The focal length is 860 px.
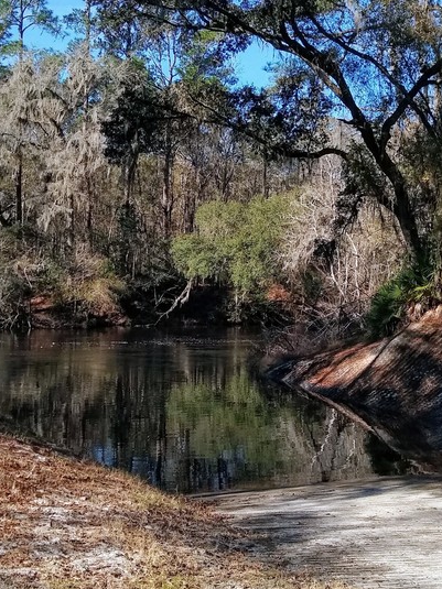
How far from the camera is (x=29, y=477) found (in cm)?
902

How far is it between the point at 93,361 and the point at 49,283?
1266 cm

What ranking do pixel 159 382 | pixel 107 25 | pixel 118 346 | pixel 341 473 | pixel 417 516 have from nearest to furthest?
pixel 417 516
pixel 341 473
pixel 107 25
pixel 159 382
pixel 118 346

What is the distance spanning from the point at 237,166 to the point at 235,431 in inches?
1620

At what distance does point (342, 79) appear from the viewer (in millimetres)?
20960

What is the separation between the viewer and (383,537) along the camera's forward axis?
889 cm

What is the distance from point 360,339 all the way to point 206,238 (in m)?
16.8

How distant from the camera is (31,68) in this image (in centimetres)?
4706

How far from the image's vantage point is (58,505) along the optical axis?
8109 mm

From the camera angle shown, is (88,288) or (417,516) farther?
(88,288)

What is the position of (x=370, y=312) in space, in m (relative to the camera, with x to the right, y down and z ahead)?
(4.78, 0.56, 27.15)

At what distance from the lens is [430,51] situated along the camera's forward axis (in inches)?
835

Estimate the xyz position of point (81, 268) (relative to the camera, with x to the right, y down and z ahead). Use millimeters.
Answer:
(-7238, -1401, 45324)

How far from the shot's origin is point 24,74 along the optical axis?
151ft

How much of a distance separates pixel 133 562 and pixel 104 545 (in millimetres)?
489

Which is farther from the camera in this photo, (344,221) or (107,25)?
(344,221)

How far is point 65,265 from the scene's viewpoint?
45222 mm

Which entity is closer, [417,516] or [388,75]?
[417,516]

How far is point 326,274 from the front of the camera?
103 feet

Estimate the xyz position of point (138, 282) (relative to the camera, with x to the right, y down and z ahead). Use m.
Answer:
(-4.51, -0.69, 47.72)

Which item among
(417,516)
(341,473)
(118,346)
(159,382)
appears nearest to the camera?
(417,516)

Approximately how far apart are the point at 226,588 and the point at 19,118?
141 ft

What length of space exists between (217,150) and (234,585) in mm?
51644
